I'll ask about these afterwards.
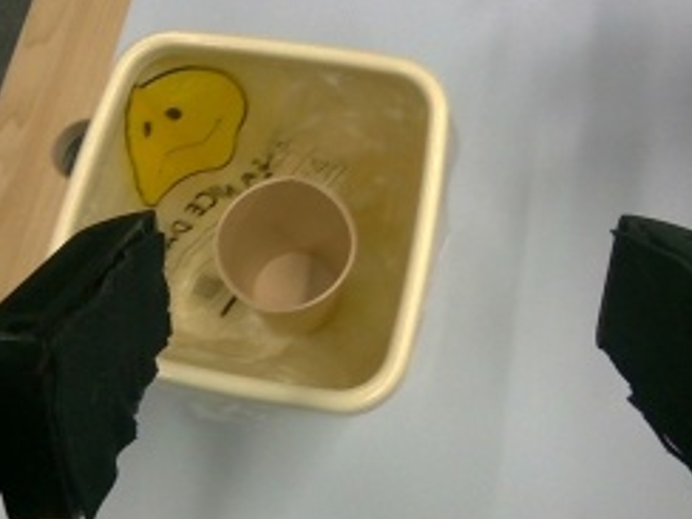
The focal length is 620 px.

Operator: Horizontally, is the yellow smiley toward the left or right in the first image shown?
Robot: Left.
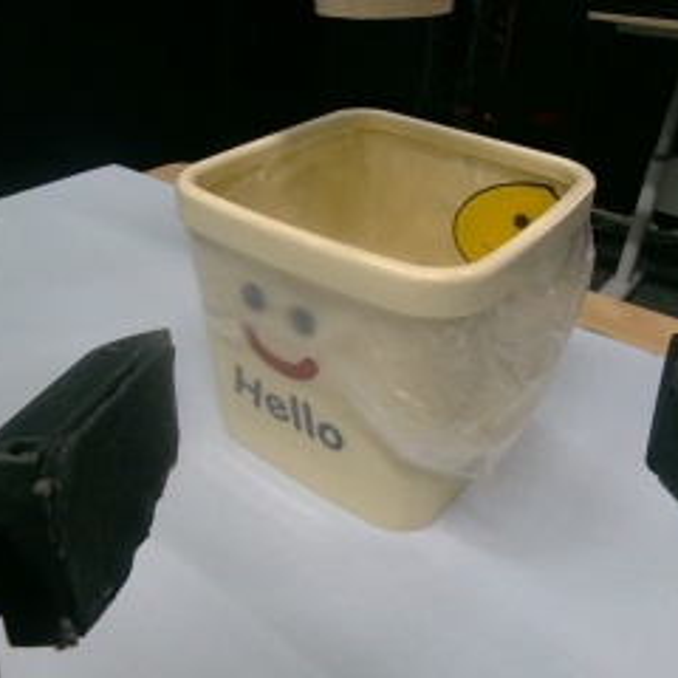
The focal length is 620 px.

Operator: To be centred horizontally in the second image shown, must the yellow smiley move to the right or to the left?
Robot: Left.
